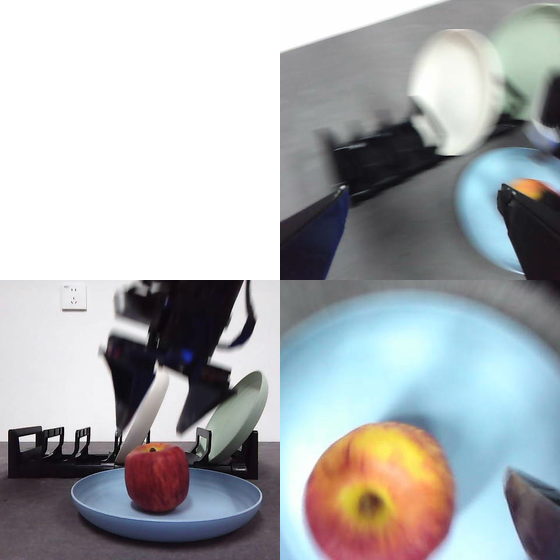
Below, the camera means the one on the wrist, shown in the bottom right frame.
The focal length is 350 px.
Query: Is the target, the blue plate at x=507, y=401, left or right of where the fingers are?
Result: Compared with the jaws, the blue plate at x=507, y=401 is off to the right.
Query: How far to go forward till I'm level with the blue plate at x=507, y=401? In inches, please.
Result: In the gripper's forward direction, the gap from the tips to the blue plate at x=507, y=401 measures 2.9 inches.
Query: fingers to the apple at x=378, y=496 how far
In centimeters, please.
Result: The apple at x=378, y=496 is located 0.9 centimeters from the end effector's fingertips.
